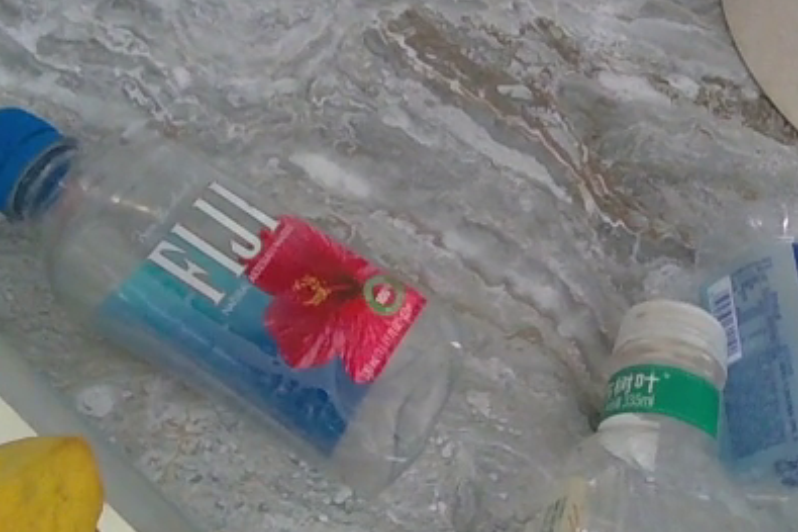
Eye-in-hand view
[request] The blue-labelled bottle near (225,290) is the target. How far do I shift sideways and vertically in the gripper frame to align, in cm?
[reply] Left: 7.4 cm, down: 5.2 cm
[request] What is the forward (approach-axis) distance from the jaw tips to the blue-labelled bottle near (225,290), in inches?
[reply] 4.6 in
